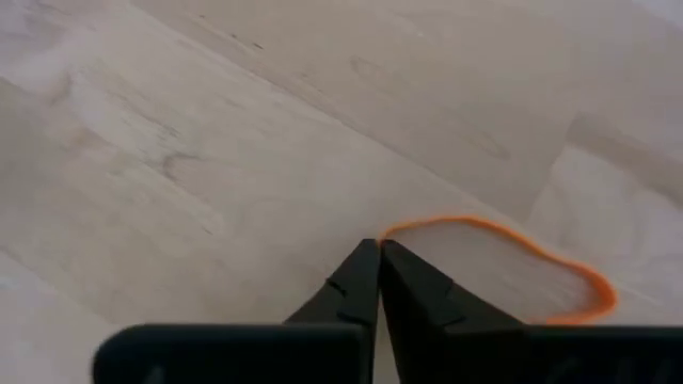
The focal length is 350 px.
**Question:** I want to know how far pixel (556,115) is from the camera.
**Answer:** About 117 mm.

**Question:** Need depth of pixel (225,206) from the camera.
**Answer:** About 110 mm.

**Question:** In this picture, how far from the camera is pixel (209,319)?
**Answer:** About 104 mm.

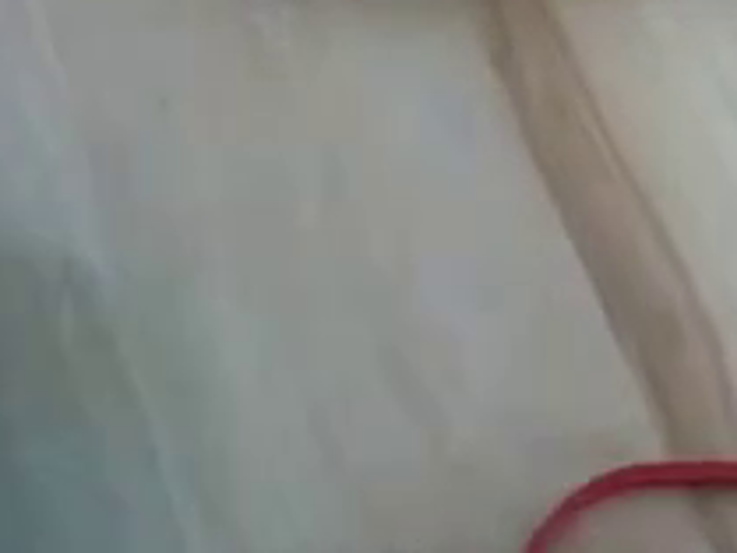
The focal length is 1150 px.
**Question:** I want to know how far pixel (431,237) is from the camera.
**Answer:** About 119 mm.

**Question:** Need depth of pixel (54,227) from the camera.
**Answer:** About 121 mm.

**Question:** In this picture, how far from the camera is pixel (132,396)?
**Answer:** About 113 mm.

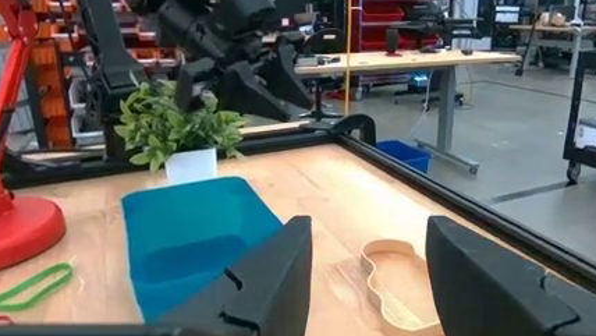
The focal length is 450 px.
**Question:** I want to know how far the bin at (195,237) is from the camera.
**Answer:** About 505 mm.

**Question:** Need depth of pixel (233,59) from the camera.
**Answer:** About 481 mm.

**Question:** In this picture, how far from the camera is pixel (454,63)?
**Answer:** About 2766 mm.

